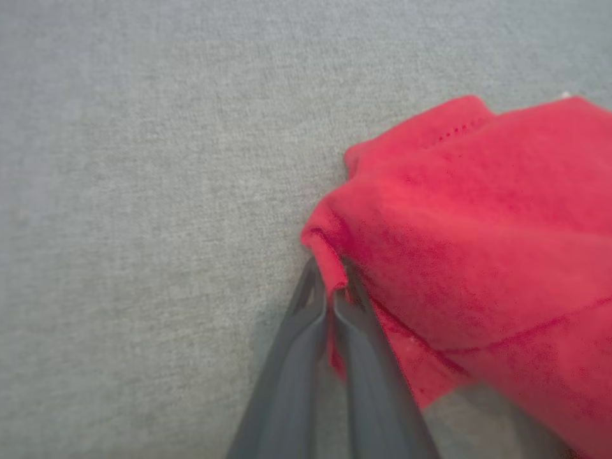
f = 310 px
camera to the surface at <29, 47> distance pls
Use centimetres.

Close to 13.1 cm.

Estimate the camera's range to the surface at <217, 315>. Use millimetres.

Maybe 92 mm.

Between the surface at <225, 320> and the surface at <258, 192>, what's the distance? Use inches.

approx 1.7 in

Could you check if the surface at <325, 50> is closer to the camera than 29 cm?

Yes.

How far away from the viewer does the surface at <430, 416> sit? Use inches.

Close to 3.3 in.

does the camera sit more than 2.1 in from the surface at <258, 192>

Yes.

